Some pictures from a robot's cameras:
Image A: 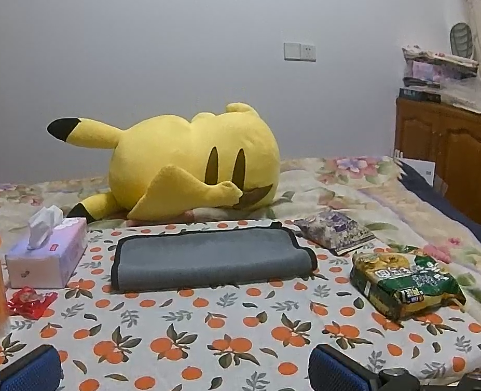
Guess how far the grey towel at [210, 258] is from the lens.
58.7 centimetres
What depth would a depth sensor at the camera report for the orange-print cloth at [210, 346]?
40.7 centimetres
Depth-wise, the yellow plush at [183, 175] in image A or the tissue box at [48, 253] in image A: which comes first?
the tissue box
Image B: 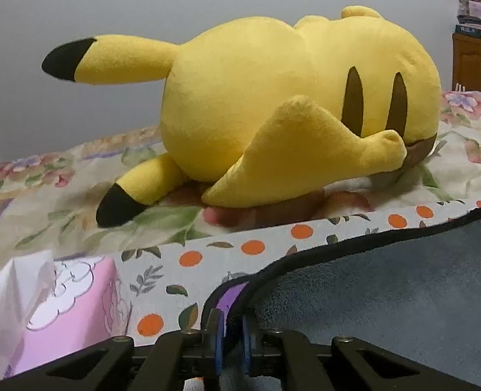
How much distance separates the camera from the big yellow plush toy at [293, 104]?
25.1 centimetres
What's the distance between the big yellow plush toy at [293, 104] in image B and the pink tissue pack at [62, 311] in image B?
22.7 centimetres
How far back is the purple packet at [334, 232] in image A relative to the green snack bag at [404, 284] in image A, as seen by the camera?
19.9 centimetres
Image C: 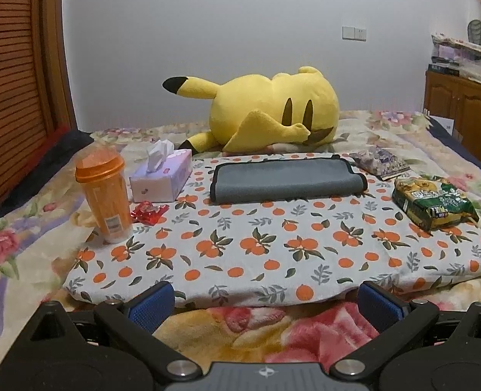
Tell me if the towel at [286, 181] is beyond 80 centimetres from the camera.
no
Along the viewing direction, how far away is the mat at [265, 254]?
39.0 centimetres
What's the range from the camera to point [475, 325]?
6.3 centimetres
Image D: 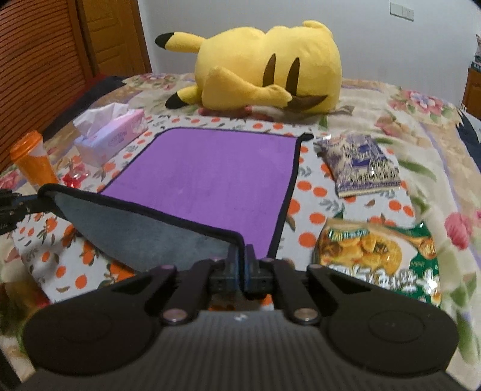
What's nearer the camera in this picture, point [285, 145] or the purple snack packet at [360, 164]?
the purple snack packet at [360, 164]
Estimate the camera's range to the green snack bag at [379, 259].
17.5 centimetres
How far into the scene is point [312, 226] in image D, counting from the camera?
25.7 centimetres
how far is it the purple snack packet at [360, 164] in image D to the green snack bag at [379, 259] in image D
16.7 centimetres
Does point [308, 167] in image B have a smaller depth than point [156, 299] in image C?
no
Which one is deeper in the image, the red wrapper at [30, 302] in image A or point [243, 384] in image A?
the red wrapper at [30, 302] in image A
